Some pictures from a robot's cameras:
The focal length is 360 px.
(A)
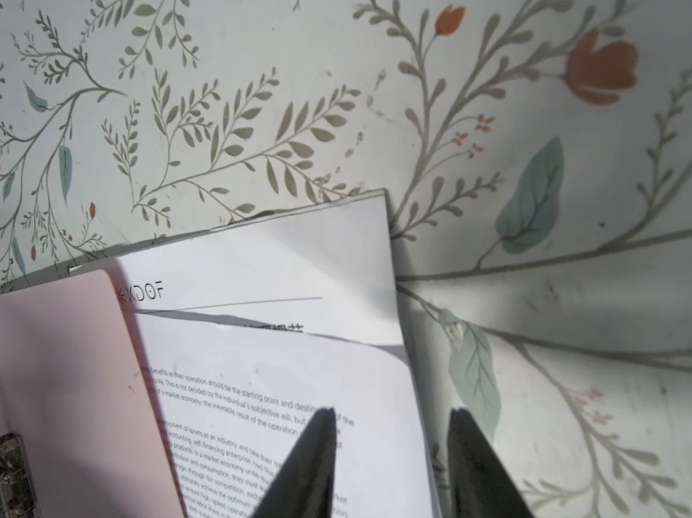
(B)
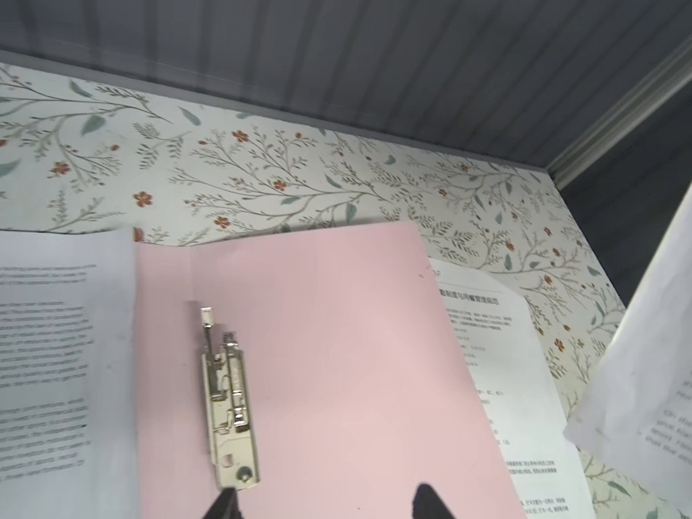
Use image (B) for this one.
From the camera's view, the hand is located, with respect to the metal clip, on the right.
